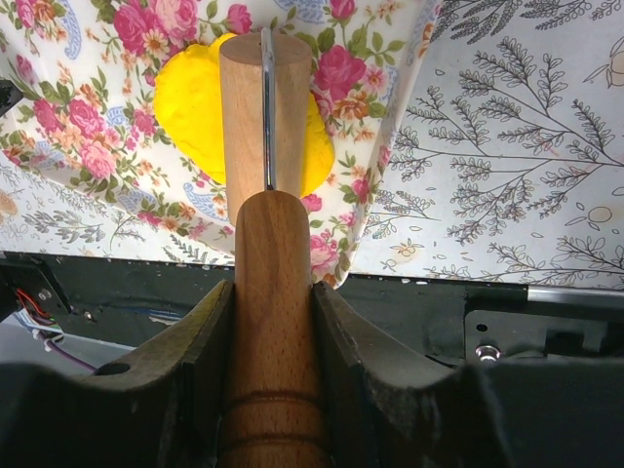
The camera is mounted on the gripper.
what is distance of the wooden rolling pin at (245, 117) to the camera
Reply in plain English.

180 mm, roughly.

what is distance of the surface at (221, 58) to the camera
Reply in plain English.

173 mm, roughly.

what is distance of the surface at (483, 183) to the camera
Reply in plain English.

221 mm, roughly.

